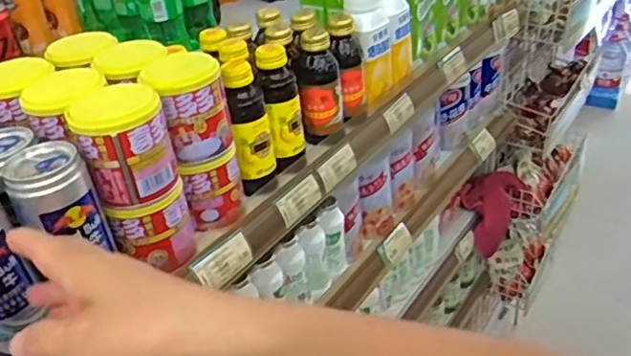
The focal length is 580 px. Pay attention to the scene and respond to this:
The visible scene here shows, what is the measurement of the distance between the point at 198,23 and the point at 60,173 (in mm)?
562

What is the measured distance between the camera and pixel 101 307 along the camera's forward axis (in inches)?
11.26

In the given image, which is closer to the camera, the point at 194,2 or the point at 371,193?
the point at 371,193

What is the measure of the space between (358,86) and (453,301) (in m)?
0.685

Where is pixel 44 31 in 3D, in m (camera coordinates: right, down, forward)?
(-0.416, -0.225, 0.889)

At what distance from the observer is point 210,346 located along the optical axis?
0.286 m

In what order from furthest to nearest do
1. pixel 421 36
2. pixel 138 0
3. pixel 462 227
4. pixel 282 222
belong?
pixel 462 227, pixel 138 0, pixel 421 36, pixel 282 222

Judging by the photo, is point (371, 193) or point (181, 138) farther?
point (371, 193)

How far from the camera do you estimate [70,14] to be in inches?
35.83

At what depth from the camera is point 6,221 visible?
1.227 feet

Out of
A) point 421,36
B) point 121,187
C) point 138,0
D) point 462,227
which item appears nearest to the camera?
point 121,187

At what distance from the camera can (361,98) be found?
0.638m

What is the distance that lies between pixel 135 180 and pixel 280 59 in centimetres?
18.7

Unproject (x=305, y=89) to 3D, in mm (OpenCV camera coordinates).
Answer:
(-10, -91, 593)

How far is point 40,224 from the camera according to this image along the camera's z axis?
38.1 cm

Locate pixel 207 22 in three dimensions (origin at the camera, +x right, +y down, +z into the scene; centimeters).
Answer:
(-16.5, -23.9, 89.0)

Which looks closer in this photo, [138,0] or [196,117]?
[196,117]

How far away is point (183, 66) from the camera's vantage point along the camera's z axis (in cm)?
46.3

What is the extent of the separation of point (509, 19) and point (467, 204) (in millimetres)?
364

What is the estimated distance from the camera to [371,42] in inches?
25.25

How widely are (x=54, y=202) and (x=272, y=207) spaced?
21.1cm

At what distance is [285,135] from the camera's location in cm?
56.2

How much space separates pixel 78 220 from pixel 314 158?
0.273 meters
